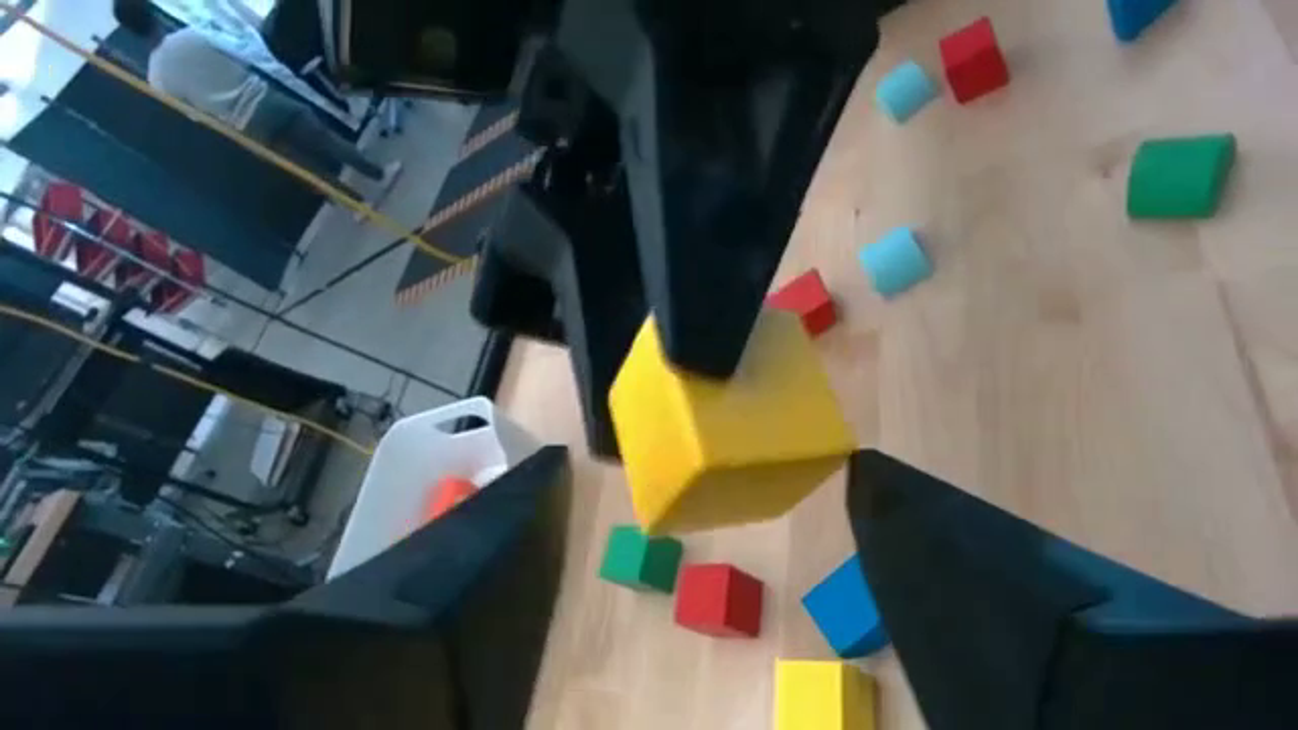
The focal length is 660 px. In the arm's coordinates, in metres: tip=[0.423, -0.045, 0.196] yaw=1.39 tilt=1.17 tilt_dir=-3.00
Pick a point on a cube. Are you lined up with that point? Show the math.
Cube: at (731, 430)
Where the gripper would land if it went straight down: (714, 486)
Gap right in the image: about 0.008 m
Gap up in the image: about 0.003 m
Image right, in the arm's axes = (cos(yaw), sin(yaw)) = (cos(1.39), sin(1.39)) = (0.180, 0.984)
Image up, in the arm's axes = (-sin(yaw), cos(yaw)) = (-0.984, 0.180)
Move = gap right * image right + gap up * image up = 0.008 * (0.180, 0.984) + 0.003 * (-0.984, 0.180) = (-0.002, 0.008) m
Goal = tip + move = (0.423, -0.045) + (-0.002, 0.008) = (0.421, -0.037) m
Distance to move = sqrt((-0.002)^2 + 0.008^2) = 0.008 m
Lined up (within 0.02 m)? 0.008 < 0.02, so yes
